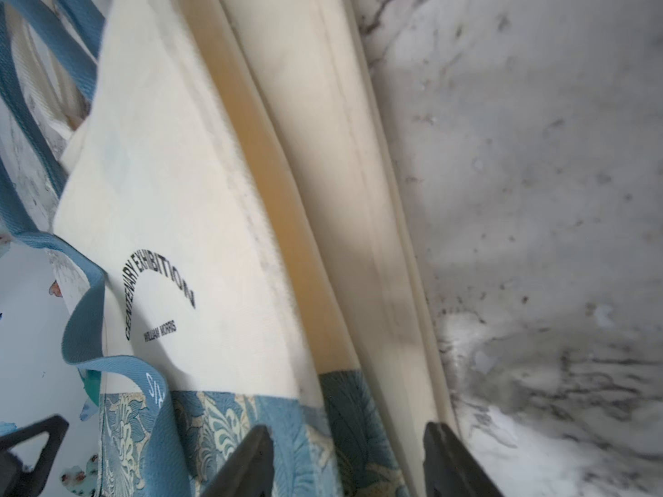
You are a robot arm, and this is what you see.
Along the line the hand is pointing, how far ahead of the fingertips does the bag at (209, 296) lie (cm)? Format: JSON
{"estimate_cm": 5.0}
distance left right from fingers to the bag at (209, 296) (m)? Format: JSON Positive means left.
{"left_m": 0.058}
